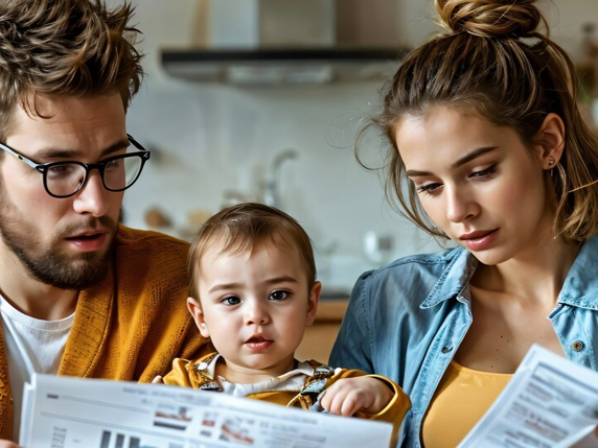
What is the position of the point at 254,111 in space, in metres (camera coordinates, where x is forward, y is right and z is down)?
(4.83, -0.23, -0.59)

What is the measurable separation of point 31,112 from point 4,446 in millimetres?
678

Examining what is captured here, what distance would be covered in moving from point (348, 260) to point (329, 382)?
322 centimetres

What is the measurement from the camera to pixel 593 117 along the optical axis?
4.76 m

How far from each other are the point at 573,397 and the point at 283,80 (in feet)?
12.2

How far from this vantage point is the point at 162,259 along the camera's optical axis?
1760mm

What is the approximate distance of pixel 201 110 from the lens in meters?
4.77

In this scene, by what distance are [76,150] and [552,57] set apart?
87 cm

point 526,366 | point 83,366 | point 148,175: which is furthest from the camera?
point 148,175

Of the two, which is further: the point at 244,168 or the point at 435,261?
the point at 244,168

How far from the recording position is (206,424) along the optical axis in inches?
42.4

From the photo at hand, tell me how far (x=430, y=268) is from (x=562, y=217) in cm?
27

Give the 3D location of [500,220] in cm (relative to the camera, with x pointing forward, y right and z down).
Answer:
(157, 34, 0)

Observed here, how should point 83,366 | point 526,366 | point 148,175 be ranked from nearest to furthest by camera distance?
1. point 526,366
2. point 83,366
3. point 148,175

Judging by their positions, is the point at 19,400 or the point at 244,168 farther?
the point at 244,168

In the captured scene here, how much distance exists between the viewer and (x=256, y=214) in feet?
5.33

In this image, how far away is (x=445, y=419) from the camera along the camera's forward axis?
162 cm

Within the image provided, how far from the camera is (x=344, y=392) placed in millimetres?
1380

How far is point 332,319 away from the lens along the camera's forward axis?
316cm

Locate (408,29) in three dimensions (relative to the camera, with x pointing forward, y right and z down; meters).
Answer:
(4.78, 0.56, -0.99)

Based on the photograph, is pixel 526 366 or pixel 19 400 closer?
pixel 526 366

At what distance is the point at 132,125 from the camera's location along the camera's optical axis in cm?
477

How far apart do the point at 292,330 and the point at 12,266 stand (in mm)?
541
